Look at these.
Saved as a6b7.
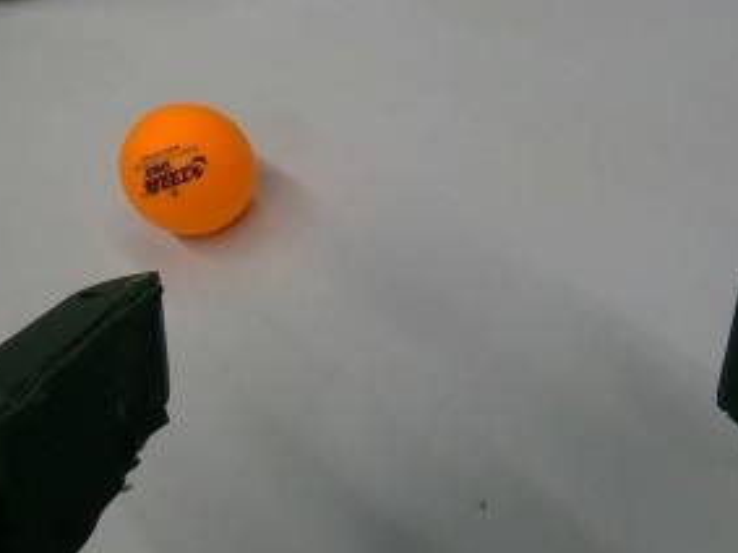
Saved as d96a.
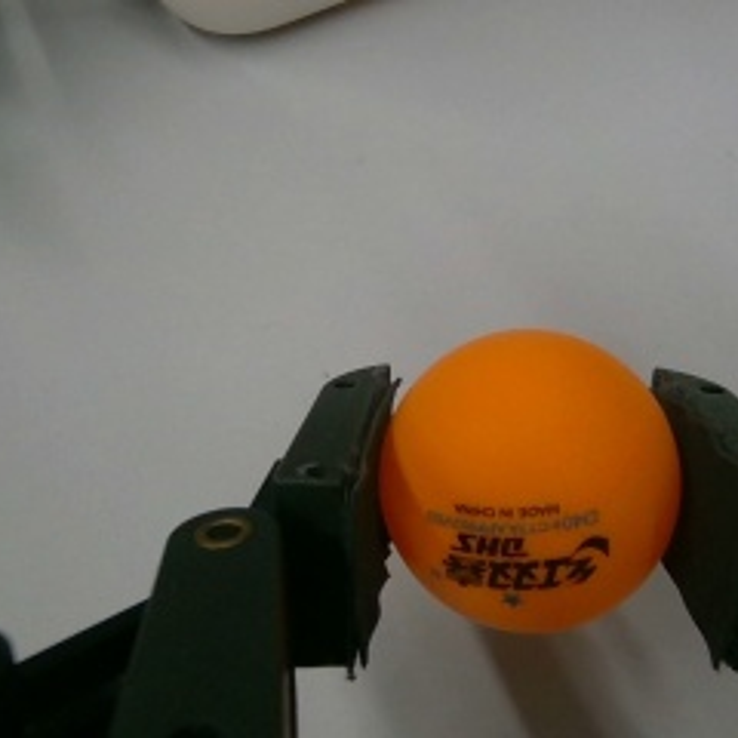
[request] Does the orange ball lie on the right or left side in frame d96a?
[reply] Right
